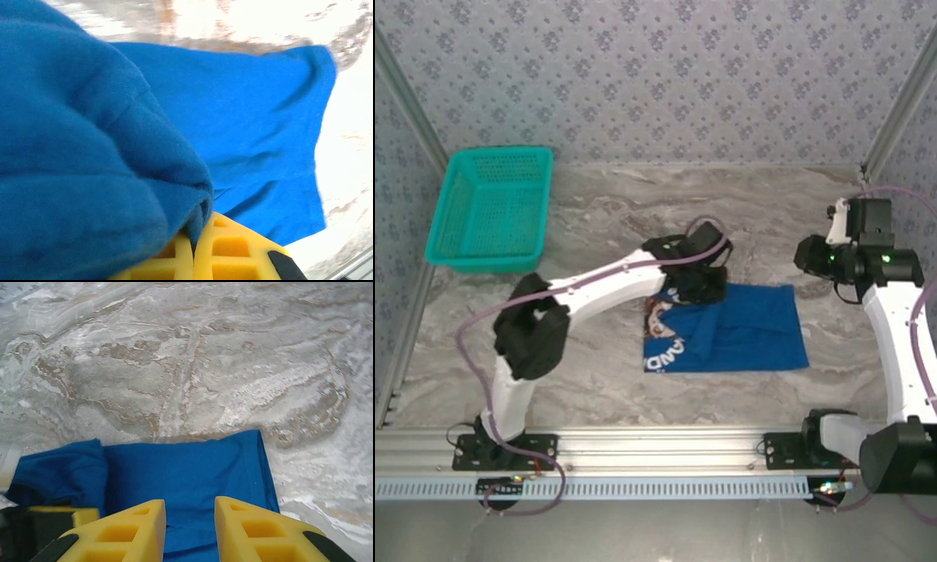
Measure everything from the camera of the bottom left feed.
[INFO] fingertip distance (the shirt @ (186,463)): 217 millimeters
